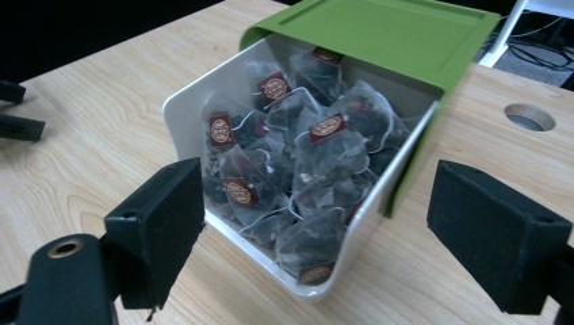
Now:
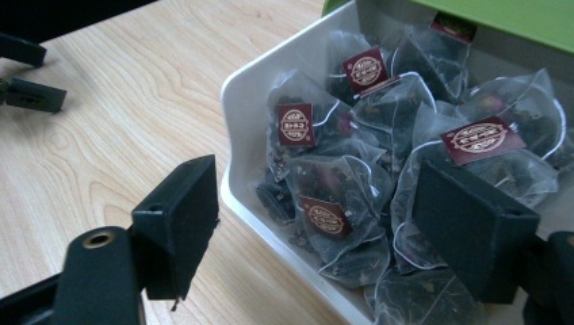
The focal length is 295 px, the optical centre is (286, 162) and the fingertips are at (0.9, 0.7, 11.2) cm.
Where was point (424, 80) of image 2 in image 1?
[310, 92]
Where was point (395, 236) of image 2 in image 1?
[291, 202]
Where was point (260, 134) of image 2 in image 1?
[199, 141]
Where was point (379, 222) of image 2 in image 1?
[285, 197]
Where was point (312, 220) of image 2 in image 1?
[230, 195]
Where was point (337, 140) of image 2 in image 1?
[255, 139]
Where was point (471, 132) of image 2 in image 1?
[324, 123]
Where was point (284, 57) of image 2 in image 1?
[214, 82]
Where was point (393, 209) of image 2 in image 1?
[293, 186]
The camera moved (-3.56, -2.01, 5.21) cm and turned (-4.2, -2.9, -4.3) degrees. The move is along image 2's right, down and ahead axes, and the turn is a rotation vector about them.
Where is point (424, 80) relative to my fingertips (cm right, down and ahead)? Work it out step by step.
Same point in image 1: (310, 92)
Lens distortion: small
With the camera's turn undone = (310, 92) rotated by (4.2, 2.9, 4.3) degrees = (332, 71)
Disparity in x = 332 - 424 = -92 px
Pixels from centre = 332 - 286 = 46 px
Depth = (focal length · move right - pixels from centre · move ahead) / disparity = (295 · (-3.56) - 46 · 5.21) / (-92) = (-1050.2 - 239.66) / (-92) = -1289.86 / (-92) = 14.0 cm
Right of the camera = (x - centre x) · depth / focal length = (424 - 286) · 14.0 / 295 = 6.5 cm
Down from the camera = (y - centre y) · depth / focal length = (80 - 162) · 14.0 / 295 = -3.9 cm
From the fingertips = (right, down, depth) - fingertips = (6.5, -3.9, 14.0) - (0.9, 0.7, 11.2) = (5.6, -4.6, 2.8) cm
Would the fingertips close on that exact spot? no
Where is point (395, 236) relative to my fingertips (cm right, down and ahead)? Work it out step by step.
Same point in image 1: (291, 202)
Lens distortion: small
With the camera's turn undone = (291, 202) rotated by (4.2, 2.9, 4.3) degrees = (304, 181)
Disparity in x = 304 - 395 = -91 px
Pixels from centre = 304 - 286 = 18 px
Depth = (focal length · move right - pixels from centre · move ahead) / disparity = (295 · (-3.56) - 18 · 5.21) / (-91) = (-1050.2 - 93.78) / (-91) = -1143.98 / (-91) = 12.6 cm
Right of the camera = (x - centre x) · depth / focal length = (395 - 286) · 12.6 / 295 = 4.7 cm
Down from the camera = (y - centre y) · depth / focal length = (236 - 162) · 12.6 / 295 = 3.2 cm
From the fingertips = (right, down, depth) - fingertips = (4.7, 3.2, 12.6) - (0.9, 0.7, 11.2) = (3.8, 2.5, 1.4) cm
Would the fingertips close on that exact spot? no
